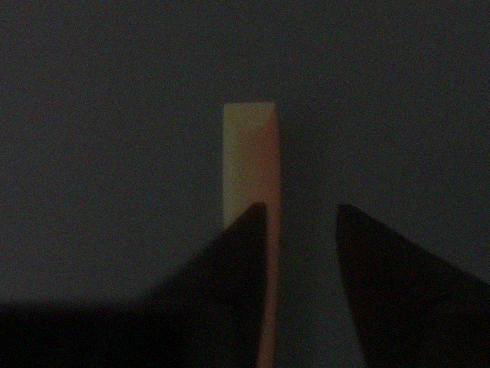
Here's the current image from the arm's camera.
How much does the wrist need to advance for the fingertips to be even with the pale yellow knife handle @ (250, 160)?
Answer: Roughly 2.5 centimeters.
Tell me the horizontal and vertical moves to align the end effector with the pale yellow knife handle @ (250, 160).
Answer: 1.6 centimeters left, 0.8 centimeters up.
